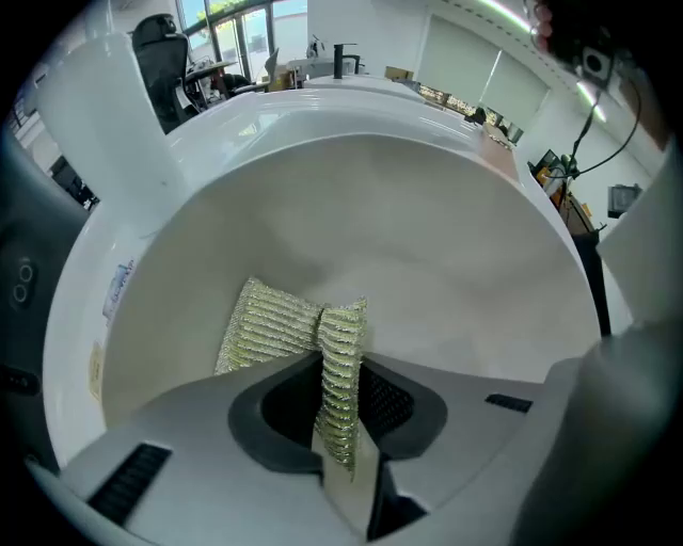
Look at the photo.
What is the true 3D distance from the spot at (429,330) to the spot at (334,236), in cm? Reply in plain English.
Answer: The spot at (429,330) and the spot at (334,236) sit about 11 centimetres from each other.
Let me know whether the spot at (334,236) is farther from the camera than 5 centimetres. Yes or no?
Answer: Yes.
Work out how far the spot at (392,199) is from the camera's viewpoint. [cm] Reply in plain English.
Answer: The spot at (392,199) lies at roughly 12 centimetres from the camera.
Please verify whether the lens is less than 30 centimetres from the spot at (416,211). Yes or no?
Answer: Yes.
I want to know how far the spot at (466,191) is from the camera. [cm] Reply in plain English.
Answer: The distance from the camera to the spot at (466,191) is 10 centimetres.
